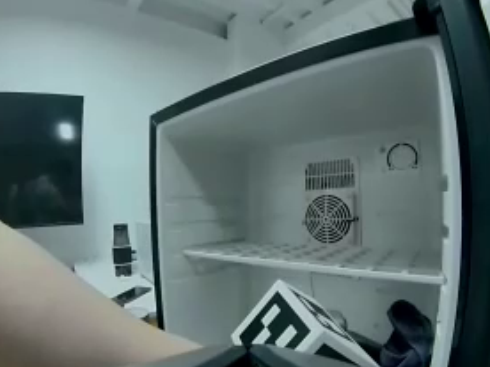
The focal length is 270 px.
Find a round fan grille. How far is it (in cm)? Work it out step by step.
Position in the image: (329, 218)
Edges: (311, 201), (345, 235)
Apparent span = √((345 - 311)² + (235 - 201)²) = 48 px
Real span ≈ 8.0 cm
Distance = focal length × real span / apparent span = 270 × 8.0 / 48 = 45.0 cm
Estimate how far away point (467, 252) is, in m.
0.128
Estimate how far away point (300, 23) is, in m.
2.345
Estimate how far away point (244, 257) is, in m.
0.344
